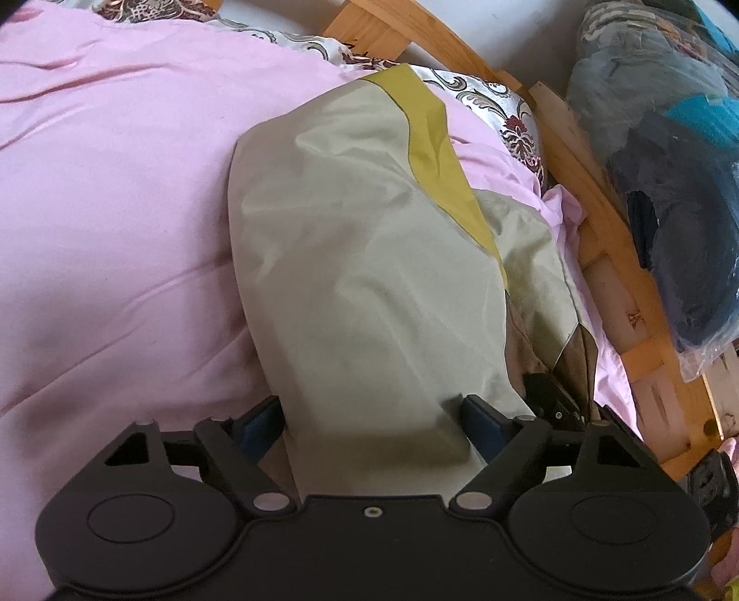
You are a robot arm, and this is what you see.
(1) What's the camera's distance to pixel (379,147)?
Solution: Maybe 0.180 meters.
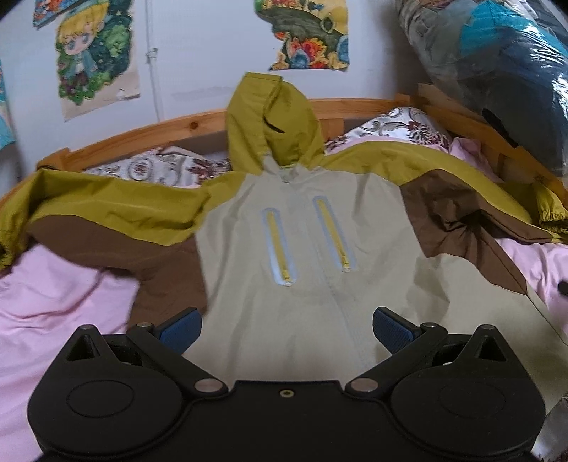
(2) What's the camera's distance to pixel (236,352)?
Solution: Maybe 0.269 meters.
